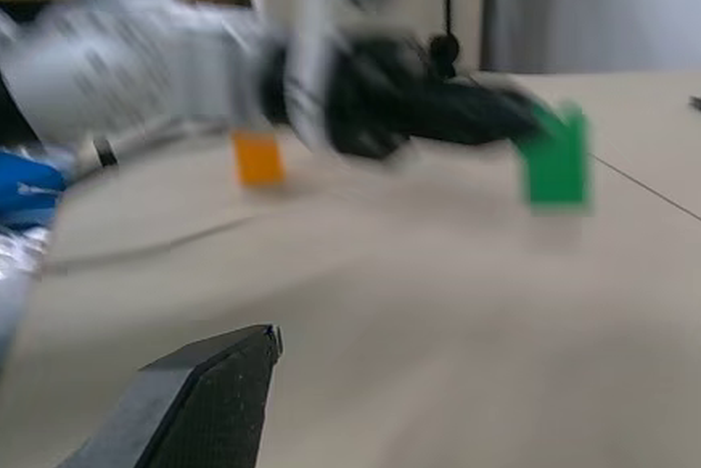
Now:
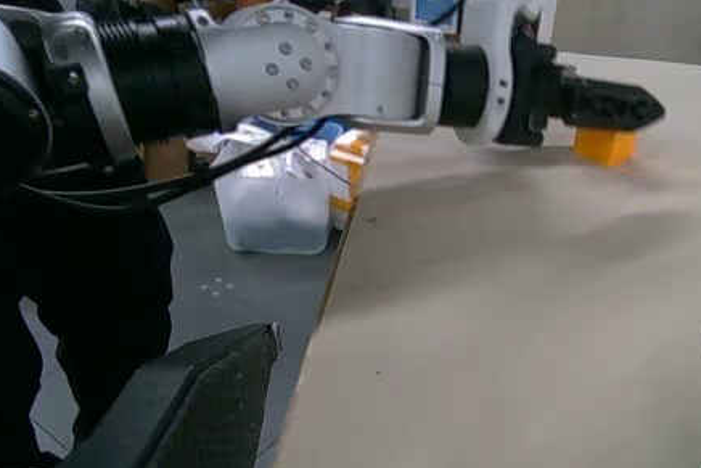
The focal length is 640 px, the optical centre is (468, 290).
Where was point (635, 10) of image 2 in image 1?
hidden
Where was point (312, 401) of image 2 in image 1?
[4, 446]
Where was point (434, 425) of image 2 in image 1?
hidden
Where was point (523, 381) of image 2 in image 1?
hidden
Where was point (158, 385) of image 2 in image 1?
on the gripper
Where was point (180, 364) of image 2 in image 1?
on the gripper
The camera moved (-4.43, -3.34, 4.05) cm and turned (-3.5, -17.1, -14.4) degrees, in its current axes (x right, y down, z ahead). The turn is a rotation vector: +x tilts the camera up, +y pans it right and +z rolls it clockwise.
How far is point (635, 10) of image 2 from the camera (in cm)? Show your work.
In image 1: hidden, so can't triangulate
Depth by eye: about 109.5 cm
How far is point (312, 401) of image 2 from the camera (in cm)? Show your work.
In image 1: (4, 446)
Lens distortion: small
With the camera's turn undone = (4, 446) rotated by (3.5, 17.1, 14.4) degrees = (236, 306)
Parallax in y = 306 - 401 = -95 px
Pixels from centre = 306 - 290 = 16 px
Depth = (focal length * move down - pixels from centre * move ahead) / parallax = (640 * (-3.34) - 16 * 4.05) / (-95) = (-2137.6 - 64.8) / (-95) = -2202.4 / (-95) = 23.2 cm
